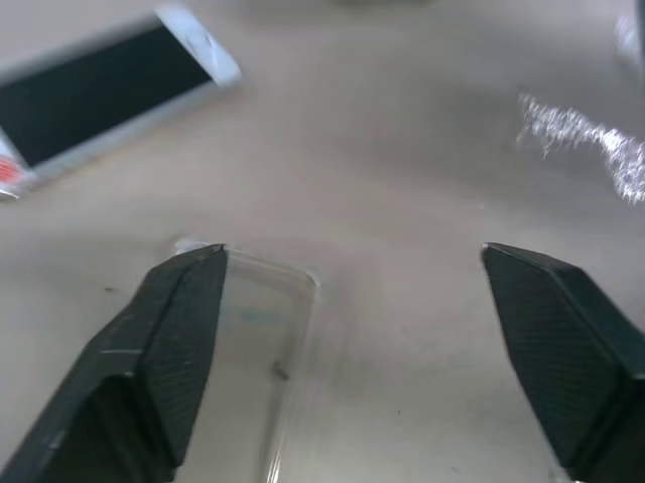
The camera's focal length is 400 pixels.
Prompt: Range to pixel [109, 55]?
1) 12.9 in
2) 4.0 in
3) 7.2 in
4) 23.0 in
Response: 3)

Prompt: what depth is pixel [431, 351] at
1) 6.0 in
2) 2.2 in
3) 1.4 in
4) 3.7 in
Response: 1)

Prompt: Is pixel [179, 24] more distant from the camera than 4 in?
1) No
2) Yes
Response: 2)

